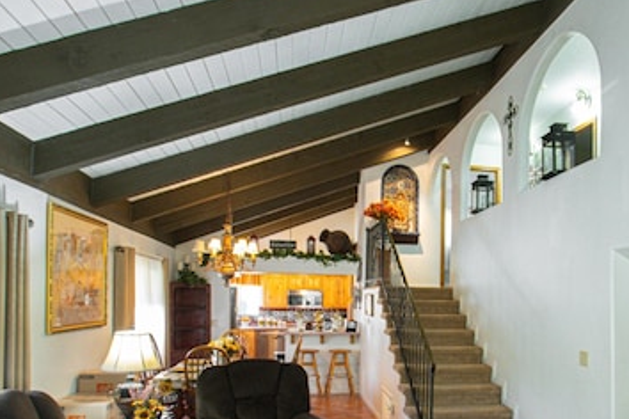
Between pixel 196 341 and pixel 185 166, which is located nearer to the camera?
pixel 185 166

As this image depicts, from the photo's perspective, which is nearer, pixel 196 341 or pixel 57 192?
pixel 57 192

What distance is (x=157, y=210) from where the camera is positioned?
681cm

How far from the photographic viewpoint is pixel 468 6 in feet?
13.7

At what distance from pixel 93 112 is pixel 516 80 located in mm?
3699

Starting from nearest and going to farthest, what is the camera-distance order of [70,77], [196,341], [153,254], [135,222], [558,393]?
[70,77] < [558,393] < [135,222] < [153,254] < [196,341]

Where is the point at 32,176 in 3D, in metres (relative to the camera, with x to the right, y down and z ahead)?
(-2.07, -0.21, 4.13)

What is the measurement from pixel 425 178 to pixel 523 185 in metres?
3.60

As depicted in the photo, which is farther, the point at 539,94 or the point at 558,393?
the point at 539,94

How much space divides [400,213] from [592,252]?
381 cm

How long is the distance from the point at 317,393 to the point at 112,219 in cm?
407

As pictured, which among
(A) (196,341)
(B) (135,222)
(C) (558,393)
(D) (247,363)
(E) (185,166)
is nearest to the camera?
(C) (558,393)

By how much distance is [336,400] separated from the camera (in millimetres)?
7444

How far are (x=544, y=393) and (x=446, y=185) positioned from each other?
4266mm

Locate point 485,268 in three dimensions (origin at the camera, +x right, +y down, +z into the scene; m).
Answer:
(1.91, 0.66, 5.35)

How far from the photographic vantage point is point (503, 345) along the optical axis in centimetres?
474

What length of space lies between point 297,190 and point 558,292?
5.70m

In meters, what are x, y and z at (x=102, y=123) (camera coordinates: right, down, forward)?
(-1.56, -0.61, 4.13)

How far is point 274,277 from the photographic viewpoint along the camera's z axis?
11.3 meters

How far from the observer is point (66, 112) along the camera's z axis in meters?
3.89

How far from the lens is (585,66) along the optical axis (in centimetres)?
451

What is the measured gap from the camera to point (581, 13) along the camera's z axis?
147 inches

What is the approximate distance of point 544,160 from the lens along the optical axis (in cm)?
440
